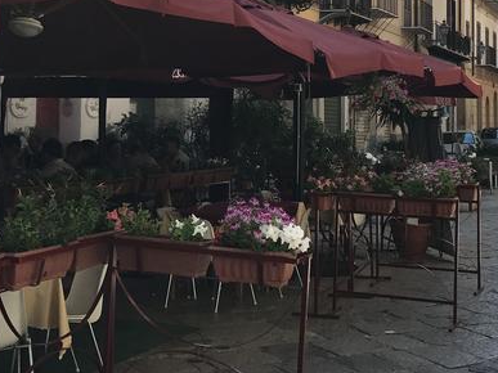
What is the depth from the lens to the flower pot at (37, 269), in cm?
386.9
